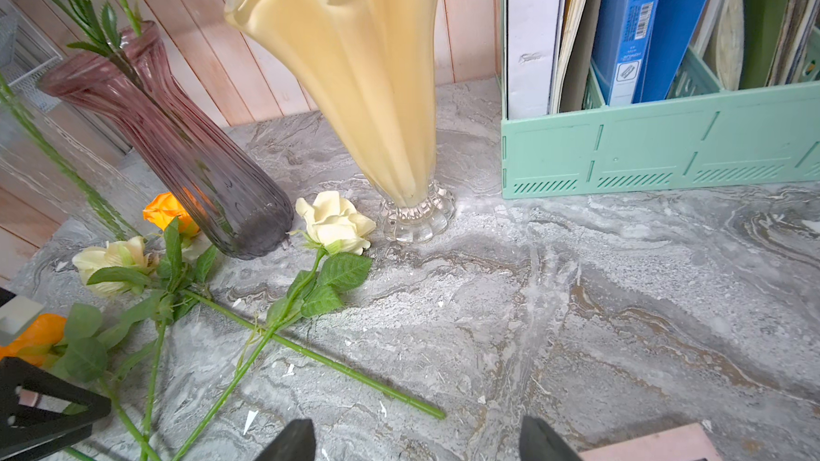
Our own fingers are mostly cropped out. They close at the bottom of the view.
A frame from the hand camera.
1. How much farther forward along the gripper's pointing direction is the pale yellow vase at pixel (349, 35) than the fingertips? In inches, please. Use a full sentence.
Counting only the direction the gripper points, the pale yellow vase at pixel (349, 35) is ahead of the jaw tips by 5.7 inches.
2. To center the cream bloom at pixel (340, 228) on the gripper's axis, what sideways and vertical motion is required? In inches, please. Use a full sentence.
It's 3.2 inches to the left and 1.0 inches down in the gripper's frame.
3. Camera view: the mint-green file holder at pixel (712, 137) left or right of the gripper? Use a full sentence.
With respect to the fingers, the mint-green file holder at pixel (712, 137) is located on the right.
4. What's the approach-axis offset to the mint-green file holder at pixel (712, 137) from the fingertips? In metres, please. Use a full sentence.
Ignoring sideways offset, the mint-green file holder at pixel (712, 137) is ahead of the fingertips along the tool axis by 0.208 metres.
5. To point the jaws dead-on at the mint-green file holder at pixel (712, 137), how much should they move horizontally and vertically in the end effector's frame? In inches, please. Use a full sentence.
Move the gripper 9.4 inches to the right and 2.2 inches up.
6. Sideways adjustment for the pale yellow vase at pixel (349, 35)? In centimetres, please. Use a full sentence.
Centering the tool tip on the pale yellow vase at pixel (349, 35) calls for a sideways translation of 4.1 centimetres to the left.
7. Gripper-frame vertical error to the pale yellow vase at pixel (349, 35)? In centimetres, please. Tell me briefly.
Move the gripper 11.4 centimetres up.
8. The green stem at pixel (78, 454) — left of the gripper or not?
Yes
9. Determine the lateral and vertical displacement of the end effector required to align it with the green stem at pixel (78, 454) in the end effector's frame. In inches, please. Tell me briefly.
Shift 12.8 inches to the left and 7.9 inches down.
